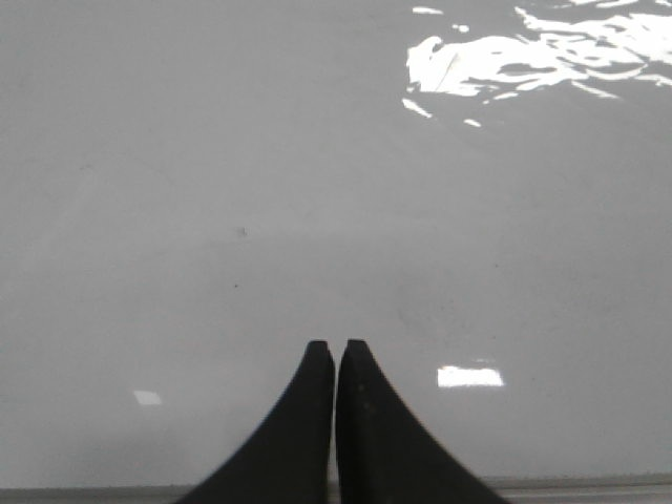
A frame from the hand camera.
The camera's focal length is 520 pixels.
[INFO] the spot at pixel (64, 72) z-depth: 0.194 meters.
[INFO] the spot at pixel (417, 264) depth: 0.164 meters.
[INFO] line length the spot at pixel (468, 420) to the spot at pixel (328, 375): 0.078 meters.
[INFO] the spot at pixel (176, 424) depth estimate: 0.167 meters.
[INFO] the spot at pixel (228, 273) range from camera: 0.173 meters.
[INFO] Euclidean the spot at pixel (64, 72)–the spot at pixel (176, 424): 0.133 meters.
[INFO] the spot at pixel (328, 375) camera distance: 0.095 meters.
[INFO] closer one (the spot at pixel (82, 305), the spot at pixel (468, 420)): The spot at pixel (468, 420).
